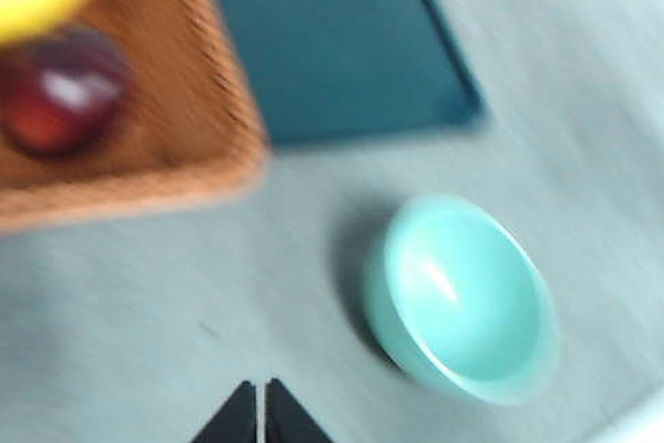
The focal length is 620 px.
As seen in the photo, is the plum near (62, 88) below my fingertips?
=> No.
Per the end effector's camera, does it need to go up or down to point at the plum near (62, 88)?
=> Up.
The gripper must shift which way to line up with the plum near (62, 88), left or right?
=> Left.
